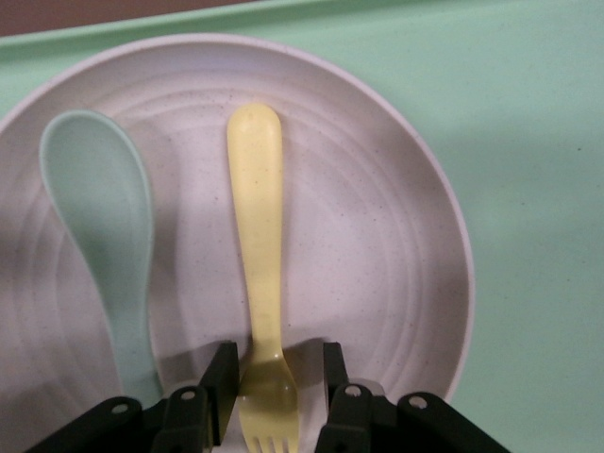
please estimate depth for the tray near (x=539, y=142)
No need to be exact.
16 cm

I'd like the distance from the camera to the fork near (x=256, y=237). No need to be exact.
15 cm

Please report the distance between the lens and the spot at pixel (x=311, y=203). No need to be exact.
16 cm

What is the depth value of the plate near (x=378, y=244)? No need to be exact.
16 cm

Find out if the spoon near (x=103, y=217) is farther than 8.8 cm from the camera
yes

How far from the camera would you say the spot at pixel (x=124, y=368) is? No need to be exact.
15 cm

